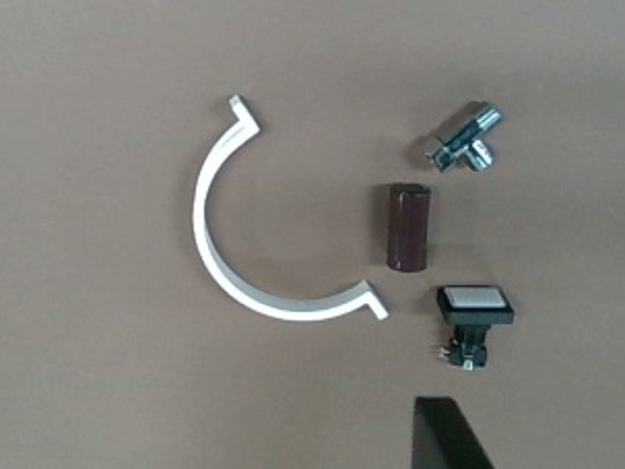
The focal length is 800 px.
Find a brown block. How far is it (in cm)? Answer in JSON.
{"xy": [407, 226], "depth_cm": 58.3}
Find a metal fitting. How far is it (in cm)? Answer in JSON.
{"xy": [465, 137], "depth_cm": 57.6}
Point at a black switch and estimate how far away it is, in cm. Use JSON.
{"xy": [471, 313], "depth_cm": 58.9}
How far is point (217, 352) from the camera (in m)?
0.630
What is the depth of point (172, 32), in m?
0.576
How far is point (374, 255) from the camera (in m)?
0.613
